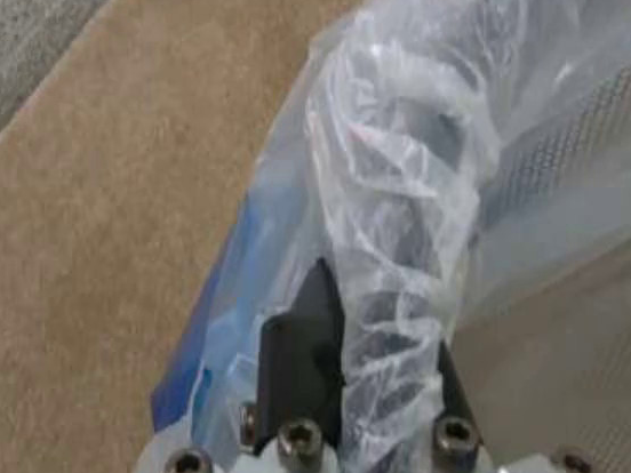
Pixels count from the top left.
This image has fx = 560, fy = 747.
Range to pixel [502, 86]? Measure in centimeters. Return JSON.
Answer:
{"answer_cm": 14.2}
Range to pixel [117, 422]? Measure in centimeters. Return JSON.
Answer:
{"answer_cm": 41.1}
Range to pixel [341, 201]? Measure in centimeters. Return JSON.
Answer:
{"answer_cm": 12.8}
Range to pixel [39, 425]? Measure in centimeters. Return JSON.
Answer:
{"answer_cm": 39.7}
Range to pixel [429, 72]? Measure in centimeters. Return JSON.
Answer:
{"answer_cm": 13.1}
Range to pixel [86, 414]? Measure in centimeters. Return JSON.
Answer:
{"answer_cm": 40.8}
